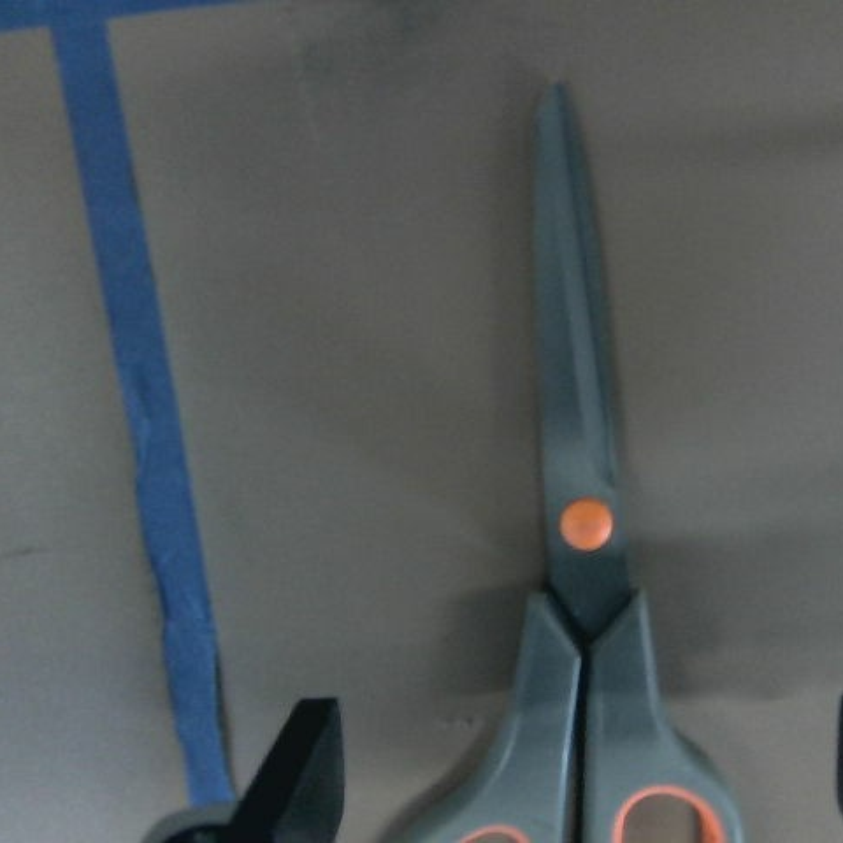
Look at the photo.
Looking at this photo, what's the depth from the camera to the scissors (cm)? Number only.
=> 15.3
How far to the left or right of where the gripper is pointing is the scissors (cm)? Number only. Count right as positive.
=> -0.1
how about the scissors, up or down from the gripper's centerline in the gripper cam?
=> up
